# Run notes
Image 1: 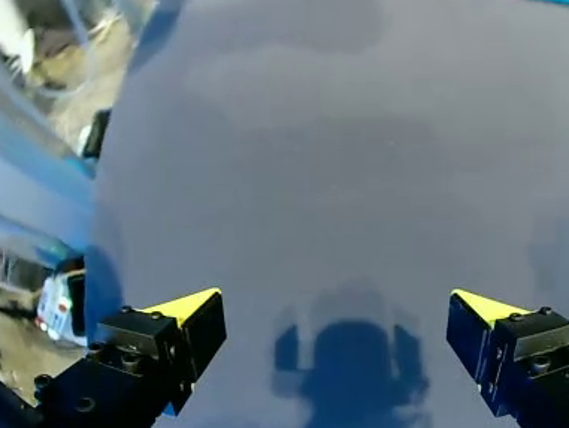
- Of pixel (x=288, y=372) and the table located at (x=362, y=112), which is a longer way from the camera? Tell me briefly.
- That's the table located at (x=362, y=112).
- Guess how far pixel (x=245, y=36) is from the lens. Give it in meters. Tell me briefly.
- About 0.392 metres from the camera.
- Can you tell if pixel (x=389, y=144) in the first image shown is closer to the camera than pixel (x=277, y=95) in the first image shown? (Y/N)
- Y.
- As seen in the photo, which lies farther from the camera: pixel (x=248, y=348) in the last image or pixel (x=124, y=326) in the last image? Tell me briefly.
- It would be pixel (x=248, y=348) in the last image.
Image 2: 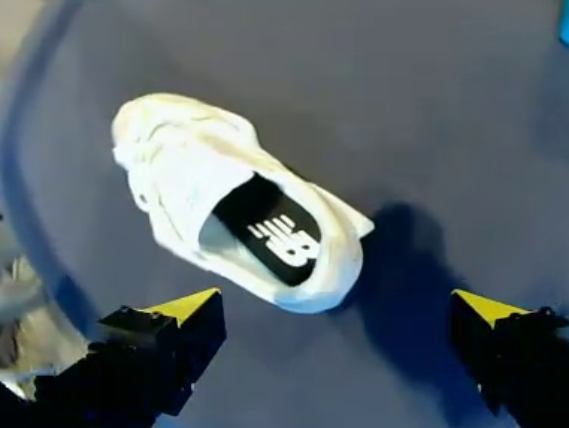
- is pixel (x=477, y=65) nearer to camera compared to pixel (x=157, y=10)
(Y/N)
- Y.
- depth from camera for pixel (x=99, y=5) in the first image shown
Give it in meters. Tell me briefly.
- It's about 1.702 metres away.
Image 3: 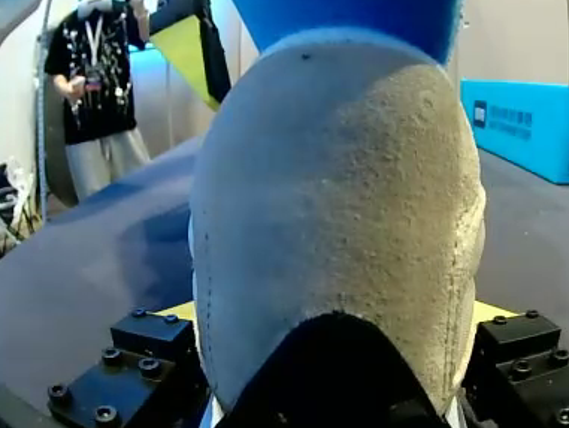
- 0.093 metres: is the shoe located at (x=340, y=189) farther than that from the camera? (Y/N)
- N.
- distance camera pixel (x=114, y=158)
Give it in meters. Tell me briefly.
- 1.349 metres, roughly.
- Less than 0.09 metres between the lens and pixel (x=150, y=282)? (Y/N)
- N.
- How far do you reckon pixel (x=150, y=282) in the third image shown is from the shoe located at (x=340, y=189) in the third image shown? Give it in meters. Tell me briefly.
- That's roughly 0.187 metres.
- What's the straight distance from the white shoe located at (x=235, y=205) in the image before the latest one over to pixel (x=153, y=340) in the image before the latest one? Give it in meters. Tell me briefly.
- roughly 0.201 metres
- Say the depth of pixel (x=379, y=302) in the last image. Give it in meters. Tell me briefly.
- I'd estimate 0.053 metres.
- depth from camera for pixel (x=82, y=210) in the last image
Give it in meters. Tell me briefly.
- 0.326 metres from the camera.
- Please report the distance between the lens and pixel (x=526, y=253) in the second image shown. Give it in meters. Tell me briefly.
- Estimated at 0.234 metres.
